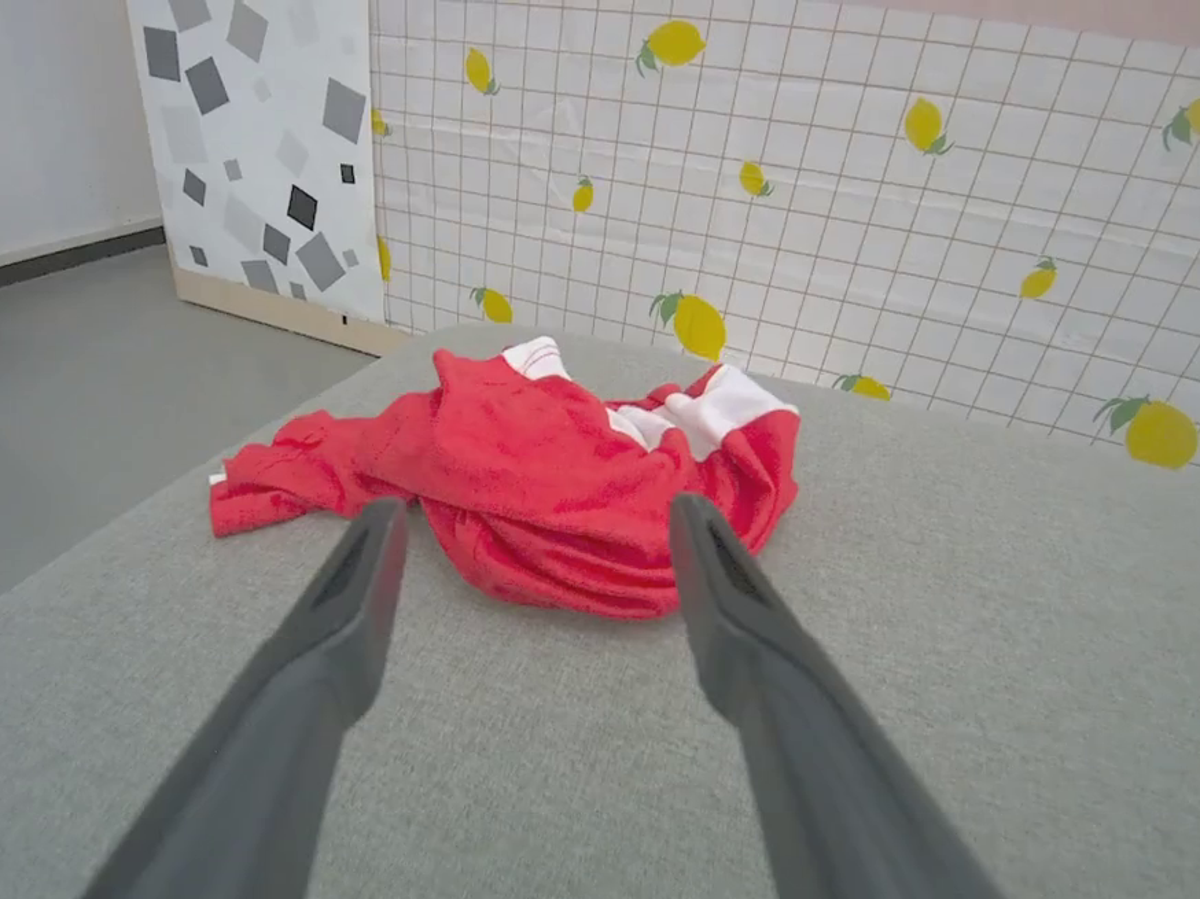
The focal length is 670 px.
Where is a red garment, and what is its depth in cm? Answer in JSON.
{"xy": [544, 471], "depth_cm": 26.8}
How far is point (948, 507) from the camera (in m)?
0.340
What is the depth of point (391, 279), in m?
1.194
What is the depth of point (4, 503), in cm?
91.9
